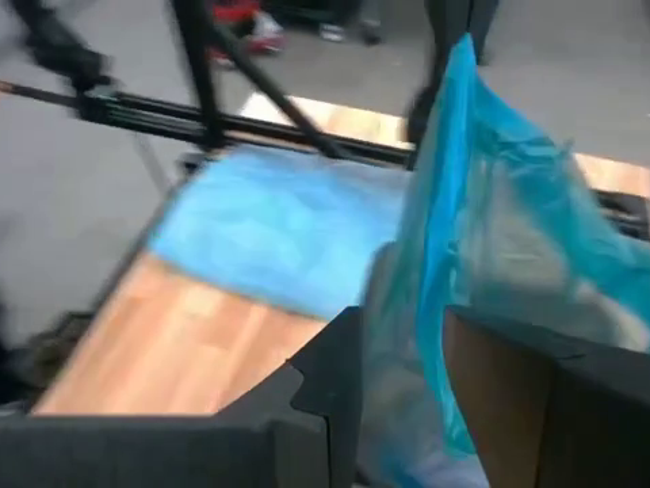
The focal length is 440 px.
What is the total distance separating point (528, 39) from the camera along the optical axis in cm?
259.1

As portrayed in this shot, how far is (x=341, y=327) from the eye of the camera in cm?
9.0

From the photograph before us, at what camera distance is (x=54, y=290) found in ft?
4.989

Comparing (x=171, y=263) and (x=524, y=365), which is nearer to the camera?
(x=524, y=365)

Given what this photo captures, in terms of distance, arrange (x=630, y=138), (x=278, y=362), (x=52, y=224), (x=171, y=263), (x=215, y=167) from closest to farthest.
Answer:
1. (x=278, y=362)
2. (x=171, y=263)
3. (x=215, y=167)
4. (x=52, y=224)
5. (x=630, y=138)

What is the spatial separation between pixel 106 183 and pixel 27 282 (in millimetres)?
492

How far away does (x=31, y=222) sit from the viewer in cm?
171.7

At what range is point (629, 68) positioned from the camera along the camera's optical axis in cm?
240.8

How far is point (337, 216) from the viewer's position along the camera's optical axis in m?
0.662

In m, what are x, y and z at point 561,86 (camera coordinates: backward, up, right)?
(-2.290, 0.865, 1.294)

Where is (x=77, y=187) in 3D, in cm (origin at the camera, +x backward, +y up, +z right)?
(-183.4, 22.5, -98.6)

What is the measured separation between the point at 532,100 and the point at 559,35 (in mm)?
802

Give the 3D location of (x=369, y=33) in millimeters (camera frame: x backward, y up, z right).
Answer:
(-2479, 1199, 254)

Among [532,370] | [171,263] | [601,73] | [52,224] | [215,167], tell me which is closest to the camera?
[532,370]

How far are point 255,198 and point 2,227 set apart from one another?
1.484m

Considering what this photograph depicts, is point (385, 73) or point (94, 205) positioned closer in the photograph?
point (94, 205)

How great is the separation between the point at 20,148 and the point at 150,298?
1811 millimetres

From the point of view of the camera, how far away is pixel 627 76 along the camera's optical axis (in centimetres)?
236.0

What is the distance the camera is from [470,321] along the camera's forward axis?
8.4cm

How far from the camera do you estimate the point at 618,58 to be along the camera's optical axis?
2468 mm

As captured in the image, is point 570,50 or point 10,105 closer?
point 10,105

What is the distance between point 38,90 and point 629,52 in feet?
10.808

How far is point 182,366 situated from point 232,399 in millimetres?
76
